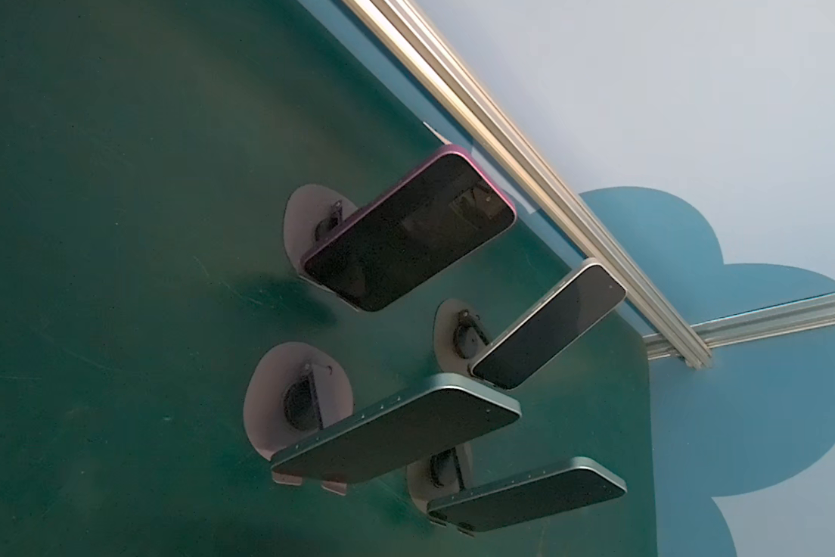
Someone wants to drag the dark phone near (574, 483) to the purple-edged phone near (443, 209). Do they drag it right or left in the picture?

left

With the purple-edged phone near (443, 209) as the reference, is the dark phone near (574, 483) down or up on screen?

down

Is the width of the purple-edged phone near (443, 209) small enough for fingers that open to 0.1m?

yes

